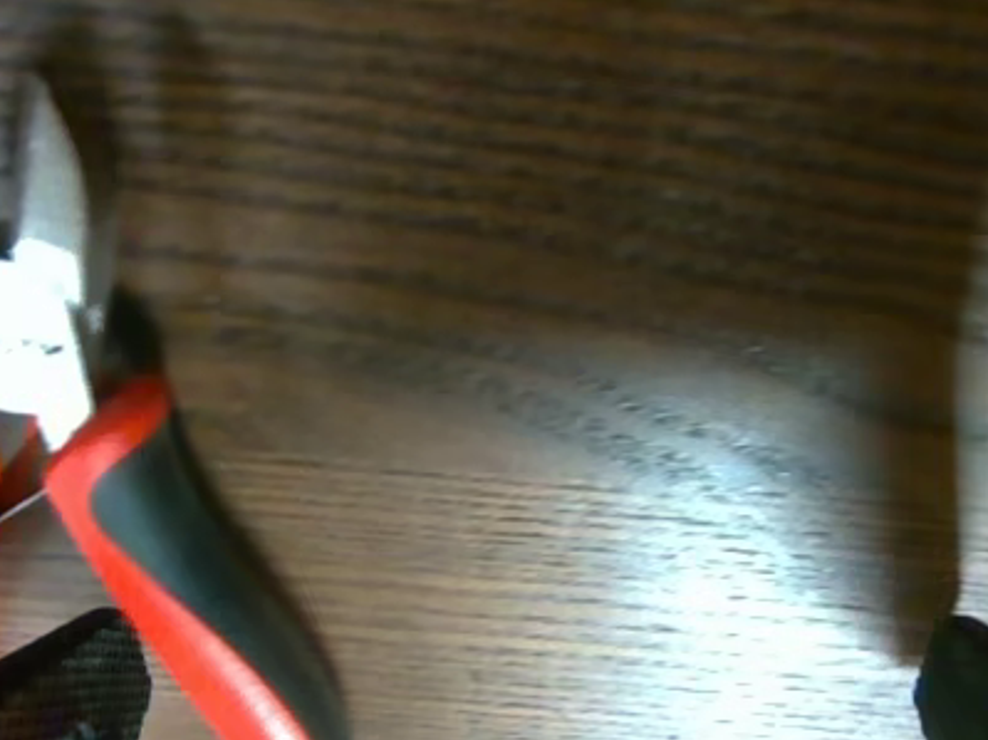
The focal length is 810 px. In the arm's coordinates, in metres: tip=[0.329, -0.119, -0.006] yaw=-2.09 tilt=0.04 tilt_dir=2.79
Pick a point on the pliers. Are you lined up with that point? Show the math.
Pliers: pixel (6, 392)
Where the gripper would land: (528, 625)
Error right in the image ≈ -0.047 m
Error up in the image ≈ 0.039 m
Image right, in the arm's axes = (cos(yaw), sin(yaw)) = (cos(-2.09), sin(-2.09)) = (-0.496, -0.868)
Image up, in the arm's axes = (-sin(yaw), cos(yaw)) = (0.868, -0.496)
Move = error right × image right + error up × image up = -0.047 × (-0.496, -0.868) + 0.039 × (0.868, -0.496) = (0.057, 0.021) m
New position = tip + move = (0.329, -0.119) + (0.057, 0.021) = (0.386, -0.098) m
Length of the move = √(0.057² + 0.021²) = 0.061 m
Lined up (within 0.02 m)? 0.061 ≥ 0.02, so no
